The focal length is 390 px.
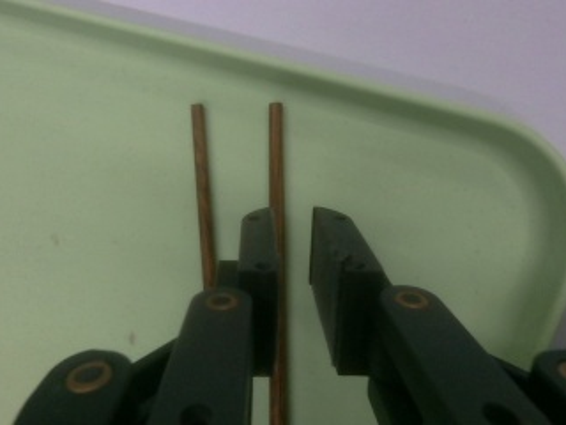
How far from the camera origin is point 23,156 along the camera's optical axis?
0.523ft

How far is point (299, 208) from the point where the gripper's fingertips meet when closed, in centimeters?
3.3

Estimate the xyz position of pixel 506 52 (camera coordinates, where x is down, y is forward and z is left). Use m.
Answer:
(-0.055, 0.136, -0.076)

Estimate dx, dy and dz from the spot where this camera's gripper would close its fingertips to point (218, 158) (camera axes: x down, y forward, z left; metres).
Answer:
(-0.027, 0.034, 0.026)

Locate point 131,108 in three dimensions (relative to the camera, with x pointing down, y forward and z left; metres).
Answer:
(-0.042, 0.150, 0.061)

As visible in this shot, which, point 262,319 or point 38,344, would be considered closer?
point 262,319

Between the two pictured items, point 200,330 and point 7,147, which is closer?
point 200,330

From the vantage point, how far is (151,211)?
15.2cm

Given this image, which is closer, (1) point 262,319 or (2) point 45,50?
(1) point 262,319

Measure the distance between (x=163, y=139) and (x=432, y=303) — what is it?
0.385 ft

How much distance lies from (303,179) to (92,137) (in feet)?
0.291

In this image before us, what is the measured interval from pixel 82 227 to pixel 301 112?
0.102m

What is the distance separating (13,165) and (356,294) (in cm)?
16.2

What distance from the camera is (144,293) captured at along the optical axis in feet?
0.506

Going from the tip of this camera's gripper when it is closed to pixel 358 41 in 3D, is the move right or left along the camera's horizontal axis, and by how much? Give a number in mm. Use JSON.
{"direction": "right", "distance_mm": 26}

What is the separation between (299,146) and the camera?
14.4cm

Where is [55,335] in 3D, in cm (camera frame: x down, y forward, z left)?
(5.4, 16.2, 10.0)

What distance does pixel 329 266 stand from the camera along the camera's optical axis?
83 millimetres

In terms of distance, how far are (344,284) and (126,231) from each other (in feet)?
0.361

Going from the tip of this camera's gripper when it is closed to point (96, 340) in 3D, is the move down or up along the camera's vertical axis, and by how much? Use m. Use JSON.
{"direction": "down", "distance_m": 0.048}

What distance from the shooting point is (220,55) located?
0.137 metres

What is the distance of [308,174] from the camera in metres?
0.144

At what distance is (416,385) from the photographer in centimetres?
5.7

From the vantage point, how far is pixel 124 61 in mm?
149

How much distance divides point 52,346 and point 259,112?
5.31 inches
